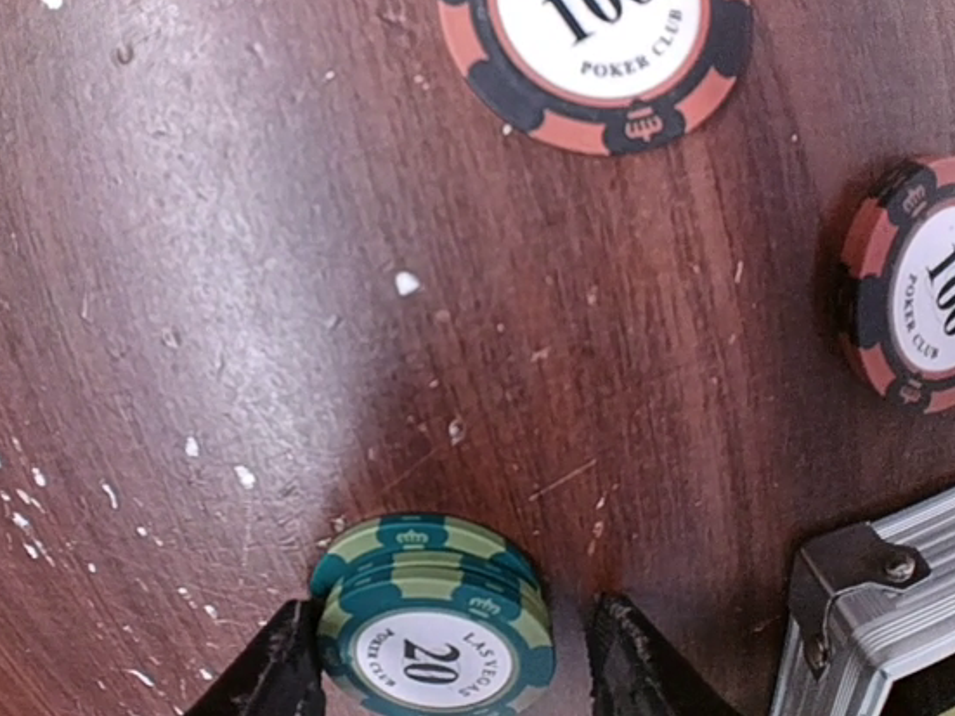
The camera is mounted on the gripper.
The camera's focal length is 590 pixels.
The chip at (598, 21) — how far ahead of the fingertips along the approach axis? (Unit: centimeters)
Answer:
1.0 centimeters in the pointing direction.
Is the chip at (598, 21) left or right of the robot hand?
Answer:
From what I can see, right.
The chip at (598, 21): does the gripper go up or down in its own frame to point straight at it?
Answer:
Move the gripper up.
